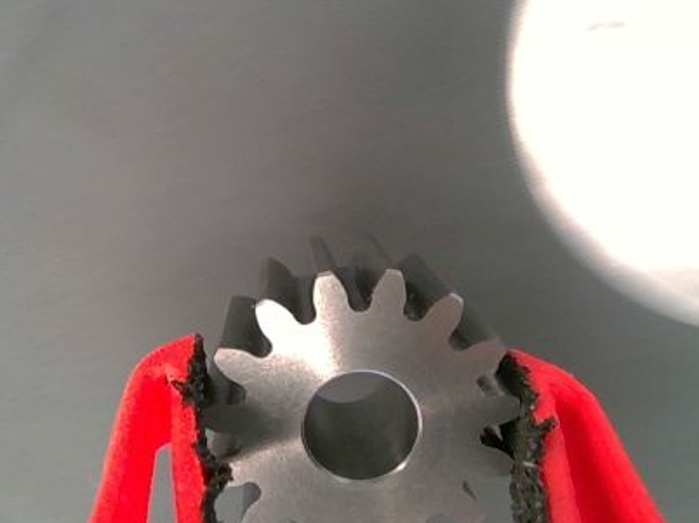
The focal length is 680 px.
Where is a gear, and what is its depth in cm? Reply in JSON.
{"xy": [339, 431], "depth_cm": 9.2}
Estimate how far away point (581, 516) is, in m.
0.071
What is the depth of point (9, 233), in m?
0.184
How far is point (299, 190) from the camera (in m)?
0.179
